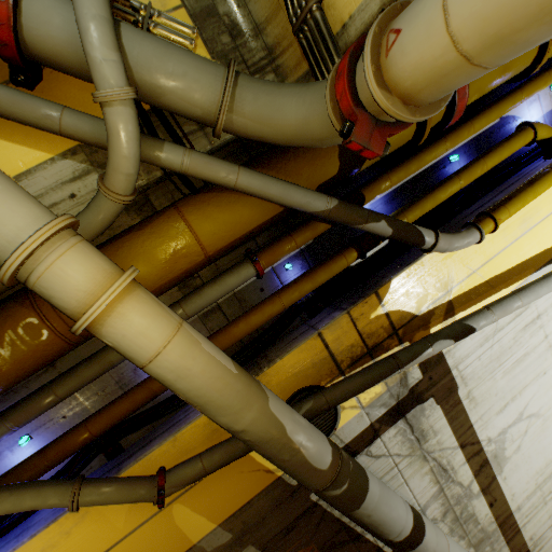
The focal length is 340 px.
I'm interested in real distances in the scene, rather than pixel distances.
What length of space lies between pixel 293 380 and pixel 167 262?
2.07 m

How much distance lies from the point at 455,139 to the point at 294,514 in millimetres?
5431

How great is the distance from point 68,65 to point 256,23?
1887 mm

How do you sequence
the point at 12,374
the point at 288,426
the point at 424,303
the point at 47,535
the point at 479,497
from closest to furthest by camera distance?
the point at 288,426, the point at 12,374, the point at 47,535, the point at 424,303, the point at 479,497

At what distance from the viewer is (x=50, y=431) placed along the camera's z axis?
3828 mm

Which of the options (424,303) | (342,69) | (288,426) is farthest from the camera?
(424,303)

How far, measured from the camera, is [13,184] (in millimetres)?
2339

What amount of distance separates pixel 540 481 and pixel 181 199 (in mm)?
7536

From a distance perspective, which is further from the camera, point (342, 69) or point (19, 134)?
point (19, 134)

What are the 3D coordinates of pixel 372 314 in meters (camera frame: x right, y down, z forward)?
(1.27, 0.51, 4.47)

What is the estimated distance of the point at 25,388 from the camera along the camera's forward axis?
3.73 meters

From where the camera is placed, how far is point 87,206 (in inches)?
124

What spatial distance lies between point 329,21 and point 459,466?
607 cm

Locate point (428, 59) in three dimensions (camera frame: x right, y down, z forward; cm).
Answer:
(76, -107, 178)

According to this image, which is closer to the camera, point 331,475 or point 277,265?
point 331,475

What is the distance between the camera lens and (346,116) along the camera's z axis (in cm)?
243

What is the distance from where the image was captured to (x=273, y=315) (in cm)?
412

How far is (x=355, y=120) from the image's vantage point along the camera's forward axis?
238cm

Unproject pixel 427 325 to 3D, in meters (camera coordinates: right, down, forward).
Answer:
(2.13, 0.70, 4.76)

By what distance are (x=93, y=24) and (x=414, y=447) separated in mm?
5872

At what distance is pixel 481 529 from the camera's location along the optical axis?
5.45m

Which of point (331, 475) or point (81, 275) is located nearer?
point (81, 275)

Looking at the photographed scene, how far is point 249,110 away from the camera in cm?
306
